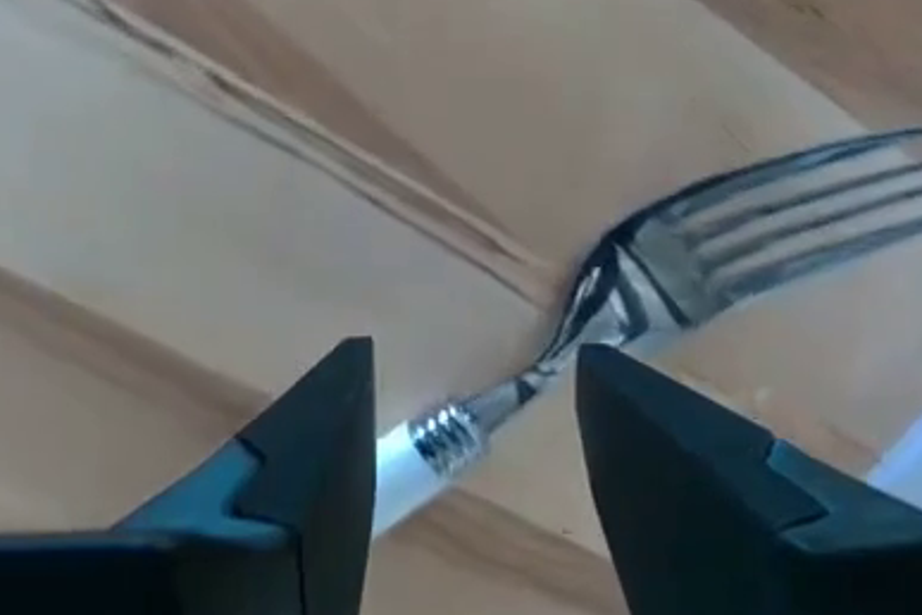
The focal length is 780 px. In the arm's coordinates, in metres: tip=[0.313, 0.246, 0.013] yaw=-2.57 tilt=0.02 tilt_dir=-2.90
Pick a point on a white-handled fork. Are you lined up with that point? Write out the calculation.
White-handled fork: at (661, 296)
Spot straight below the gripper: (486, 316)
Gap right in the image ≈ 0.028 m
Gap up in the image ≈ 0.002 m
Image right, in the arm's axes = (cos(yaw), sin(yaw)) = (cos(-2.57), sin(-2.57)) = (-0.841, -0.541)
Image up, in the arm's axes = (-sin(yaw), cos(yaw)) = (0.541, -0.841)
Move = gap right · image right + gap up · image up = 0.028 · (-0.841, -0.541) + 0.002 · (0.541, -0.841) = (-0.022, -0.017) m
Target = tip + move = (0.313, 0.246) + (-0.022, -0.017) = (0.291, 0.229) m
Distance to move = √((-0.022)² + (-0.017)²) = 0.028 m
Lined up (within 0.02 m)? 0.028 ≥ 0.02, so no
